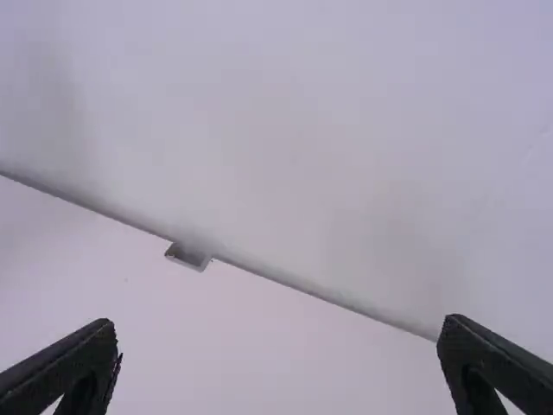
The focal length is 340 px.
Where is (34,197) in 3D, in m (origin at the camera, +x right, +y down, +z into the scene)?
(-0.390, -0.022, 0.538)

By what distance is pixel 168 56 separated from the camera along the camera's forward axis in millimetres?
372

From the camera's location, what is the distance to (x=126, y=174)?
19.73 inches

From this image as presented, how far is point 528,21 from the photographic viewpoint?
0.847 ft

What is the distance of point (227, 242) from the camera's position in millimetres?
515

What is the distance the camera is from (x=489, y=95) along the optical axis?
0.294 meters

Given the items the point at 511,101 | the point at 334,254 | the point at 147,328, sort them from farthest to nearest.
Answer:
the point at 334,254 → the point at 147,328 → the point at 511,101

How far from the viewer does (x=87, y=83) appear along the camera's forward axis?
42.8 centimetres

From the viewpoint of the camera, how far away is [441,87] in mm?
303

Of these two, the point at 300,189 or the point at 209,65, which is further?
the point at 300,189

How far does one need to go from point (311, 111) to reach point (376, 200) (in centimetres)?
12.6

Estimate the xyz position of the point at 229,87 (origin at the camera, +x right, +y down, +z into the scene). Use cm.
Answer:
(-5.3, -13.5, 37.0)

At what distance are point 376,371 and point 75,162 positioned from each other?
0.530 m

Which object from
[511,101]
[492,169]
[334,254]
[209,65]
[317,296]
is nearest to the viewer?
[511,101]

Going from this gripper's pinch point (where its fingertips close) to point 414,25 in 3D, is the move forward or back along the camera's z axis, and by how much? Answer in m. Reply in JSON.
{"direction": "forward", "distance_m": 0.188}

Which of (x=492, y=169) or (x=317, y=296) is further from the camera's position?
(x=317, y=296)

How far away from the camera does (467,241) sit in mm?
386

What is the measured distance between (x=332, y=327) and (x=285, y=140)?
261 mm

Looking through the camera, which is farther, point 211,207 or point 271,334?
point 211,207

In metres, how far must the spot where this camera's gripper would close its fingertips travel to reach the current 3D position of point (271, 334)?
0.369

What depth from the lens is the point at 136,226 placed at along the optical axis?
1.844 ft

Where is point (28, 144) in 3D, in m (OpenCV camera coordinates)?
(-0.397, -0.106, 0.534)

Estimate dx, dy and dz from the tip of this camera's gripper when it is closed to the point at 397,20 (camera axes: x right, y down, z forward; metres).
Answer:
(0.101, -0.197, 0.189)

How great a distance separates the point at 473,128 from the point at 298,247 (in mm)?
257

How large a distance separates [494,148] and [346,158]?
0.462ft

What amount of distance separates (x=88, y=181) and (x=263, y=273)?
0.316 metres

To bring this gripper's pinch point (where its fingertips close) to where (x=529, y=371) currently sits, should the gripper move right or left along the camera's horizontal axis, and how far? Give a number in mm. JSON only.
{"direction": "right", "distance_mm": 46}
